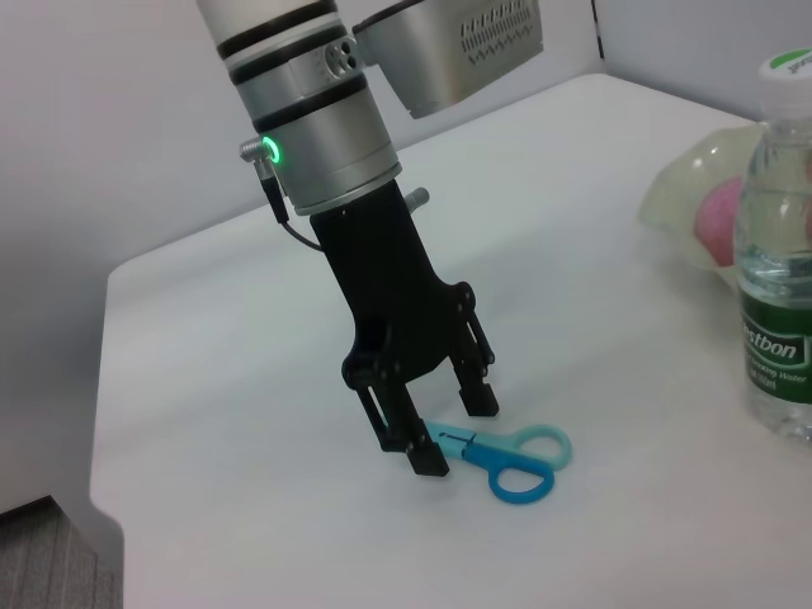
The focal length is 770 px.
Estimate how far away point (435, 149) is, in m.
0.841
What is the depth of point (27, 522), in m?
1.788
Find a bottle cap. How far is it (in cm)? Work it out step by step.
Pixel: (784, 75)
Edge pixels: (785, 53), (785, 118)
Size in the image = 118 - 53 = 65 px
Physical size: about 2.7 cm
Depth = focal length * physical size / size in the image = 770 * 2.7 / 65 = 32.0 cm
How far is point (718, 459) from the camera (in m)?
0.375
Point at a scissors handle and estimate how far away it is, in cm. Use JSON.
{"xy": [495, 459], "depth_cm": 41.6}
